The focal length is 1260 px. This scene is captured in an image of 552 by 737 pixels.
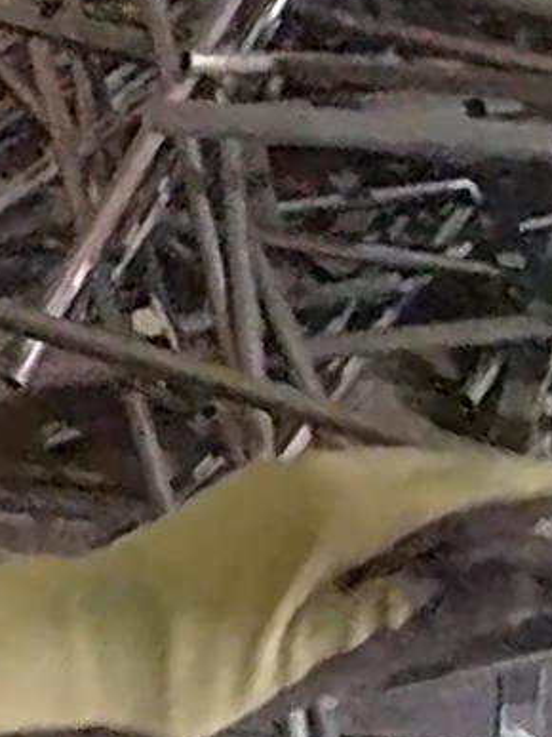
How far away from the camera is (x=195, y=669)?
1.125 ft

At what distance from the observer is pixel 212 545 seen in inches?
14.10

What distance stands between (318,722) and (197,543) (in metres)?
0.516

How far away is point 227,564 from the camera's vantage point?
1.154 feet

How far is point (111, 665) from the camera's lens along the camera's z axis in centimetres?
34.6

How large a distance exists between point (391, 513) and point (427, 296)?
0.792m

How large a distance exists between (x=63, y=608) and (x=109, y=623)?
0.047ft

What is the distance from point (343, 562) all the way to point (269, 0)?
2.818 ft

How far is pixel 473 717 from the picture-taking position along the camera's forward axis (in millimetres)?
919

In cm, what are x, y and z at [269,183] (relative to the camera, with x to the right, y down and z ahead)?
(-0.7, -16.7, 114.7)

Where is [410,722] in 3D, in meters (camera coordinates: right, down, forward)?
(0.098, 0.261, 0.931)

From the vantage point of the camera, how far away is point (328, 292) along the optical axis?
110.6 centimetres

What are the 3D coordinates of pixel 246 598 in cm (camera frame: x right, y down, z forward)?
(-0.8, 6.3, 34.3)

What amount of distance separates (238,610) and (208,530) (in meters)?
0.030

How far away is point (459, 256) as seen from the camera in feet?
3.838

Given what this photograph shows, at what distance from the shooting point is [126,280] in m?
1.027

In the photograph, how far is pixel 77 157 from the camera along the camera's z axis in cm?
108.1
